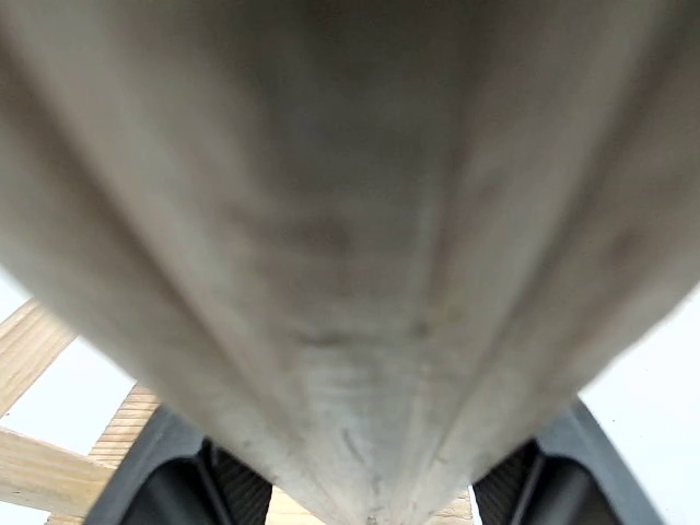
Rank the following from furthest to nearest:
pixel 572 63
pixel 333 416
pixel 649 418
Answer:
pixel 649 418
pixel 333 416
pixel 572 63

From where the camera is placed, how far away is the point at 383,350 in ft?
0.152

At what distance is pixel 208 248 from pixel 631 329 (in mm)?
65

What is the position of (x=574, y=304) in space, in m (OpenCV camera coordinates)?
(0.029, 0.003, 0.046)

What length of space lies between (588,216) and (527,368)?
0.076 ft

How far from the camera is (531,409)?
0.054 metres

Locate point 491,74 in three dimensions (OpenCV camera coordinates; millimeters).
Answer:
(13, -21, 34)

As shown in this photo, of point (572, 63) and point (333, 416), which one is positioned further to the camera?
point (333, 416)

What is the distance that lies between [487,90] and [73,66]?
0.147 ft

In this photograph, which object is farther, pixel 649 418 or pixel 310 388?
pixel 649 418

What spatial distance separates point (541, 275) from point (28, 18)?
0.213 feet

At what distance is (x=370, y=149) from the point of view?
36 millimetres

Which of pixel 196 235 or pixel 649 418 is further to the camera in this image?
pixel 649 418

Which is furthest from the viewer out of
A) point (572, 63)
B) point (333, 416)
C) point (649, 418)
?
point (649, 418)

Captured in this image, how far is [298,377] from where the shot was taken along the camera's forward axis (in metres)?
0.050

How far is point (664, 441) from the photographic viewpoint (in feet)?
0.691

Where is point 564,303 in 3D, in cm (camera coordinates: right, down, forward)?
(2.8, 0.3, 4.5)

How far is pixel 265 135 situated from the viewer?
1.40 inches

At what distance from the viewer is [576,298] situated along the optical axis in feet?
0.149

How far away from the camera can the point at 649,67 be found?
0.114 ft

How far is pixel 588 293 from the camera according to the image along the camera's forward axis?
1.79 inches
